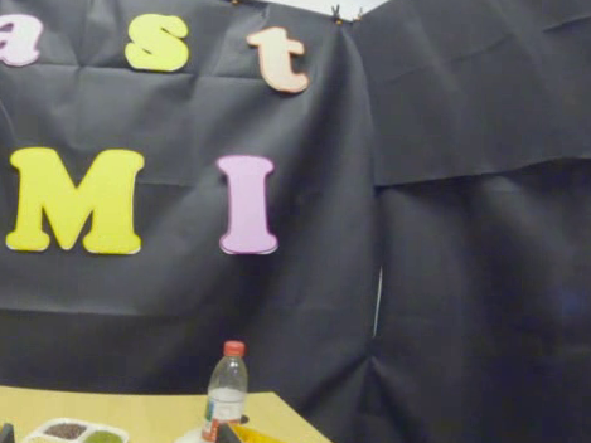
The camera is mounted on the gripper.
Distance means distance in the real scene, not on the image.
(1) Work out how far point x=71, y=18 is from point x=61, y=305. Use a full sentence.
Solution: Point x=61, y=305 lies at a distance from point x=71, y=18 of about 98.2 centimetres.
(2) Say the depth of point x=34, y=218. Use a full sentence.
Solution: Relative to the camera, point x=34, y=218 sits at a depth of 87.8 centimetres.
(3) Could you tell me how far apart point x=132, y=108 and point x=24, y=30 really are? Tell me briefly.
Solution: As the crow flies, point x=132, y=108 to point x=24, y=30 is 45.5 centimetres.
(4) Does point x=61, y=305 or point x=202, y=131 sit farther from the camera? Use a full sentence.
Solution: Of point x=61, y=305 and point x=202, y=131, the more remote from the camera is point x=202, y=131.
(5) What's the distance to point x=72, y=14 from the camera position? Use a full sentence.
Solution: In this image, the depth of point x=72, y=14 is roughly 94.9 centimetres.
(6) what depth is point x=132, y=108 at
Use a full sentence.
Solution: The estimated depth of point x=132, y=108 from the camera is 101.5 centimetres.
(7) How far away does point x=24, y=30 sit from the point where this was shot? Tell me briefly.
Solution: The depth of point x=24, y=30 is 87.8 centimetres.
